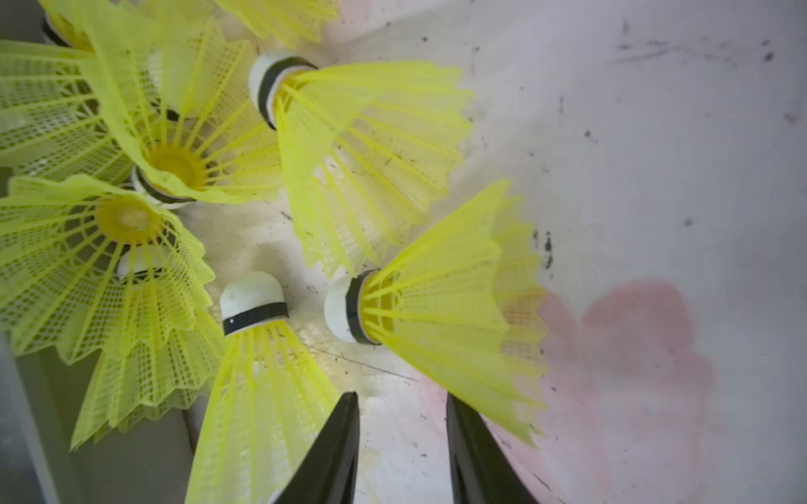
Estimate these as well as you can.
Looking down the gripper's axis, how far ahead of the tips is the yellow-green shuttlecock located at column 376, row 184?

0.053 m forward.

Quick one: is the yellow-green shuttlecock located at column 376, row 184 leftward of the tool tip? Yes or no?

yes

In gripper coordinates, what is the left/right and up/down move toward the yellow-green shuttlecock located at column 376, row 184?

0.010 m left and 0.057 m up.

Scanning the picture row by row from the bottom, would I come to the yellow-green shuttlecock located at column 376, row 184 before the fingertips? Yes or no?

No.

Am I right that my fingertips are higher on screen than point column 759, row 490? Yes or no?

Yes.

